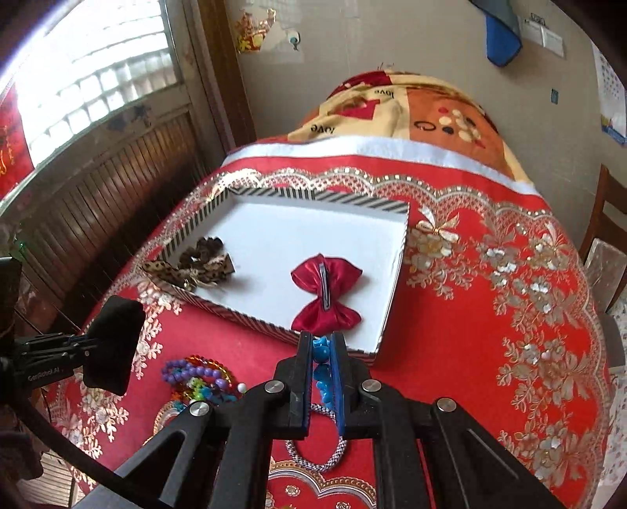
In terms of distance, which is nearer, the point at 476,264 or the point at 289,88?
the point at 476,264

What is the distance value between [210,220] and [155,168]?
0.331 metres

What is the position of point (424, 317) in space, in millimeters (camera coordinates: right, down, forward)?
(115, 42, 237)

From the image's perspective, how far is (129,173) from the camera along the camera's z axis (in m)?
0.427

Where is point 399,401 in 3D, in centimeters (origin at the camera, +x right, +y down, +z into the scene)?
(2.6, 3.8, 6.4)

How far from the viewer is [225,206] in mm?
422

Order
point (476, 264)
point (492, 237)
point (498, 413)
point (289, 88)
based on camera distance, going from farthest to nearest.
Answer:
point (289, 88) → point (492, 237) → point (476, 264) → point (498, 413)

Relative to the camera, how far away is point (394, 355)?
0.216 meters

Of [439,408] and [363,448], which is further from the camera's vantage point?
[363,448]

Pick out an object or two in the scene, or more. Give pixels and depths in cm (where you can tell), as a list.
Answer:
- leopard-print bow (196, 270): 29.5 cm
- black velvet bow (114, 349): 16.7 cm
- table (510, 313): 21.7 cm
- striped-rim tray (377, 280): 27.4 cm
- pink-white beaded ring (318, 458)
- red satin bow (325, 294): 24.5 cm

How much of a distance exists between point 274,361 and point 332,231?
0.652 ft

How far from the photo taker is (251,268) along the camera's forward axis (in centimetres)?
31.5

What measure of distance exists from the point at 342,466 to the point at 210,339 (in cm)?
19.4

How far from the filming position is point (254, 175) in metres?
0.452

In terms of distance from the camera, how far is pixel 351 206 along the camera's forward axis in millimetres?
352

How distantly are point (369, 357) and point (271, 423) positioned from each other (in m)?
0.141

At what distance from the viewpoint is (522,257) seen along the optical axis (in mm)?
262

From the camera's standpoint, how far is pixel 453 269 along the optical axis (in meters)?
0.272
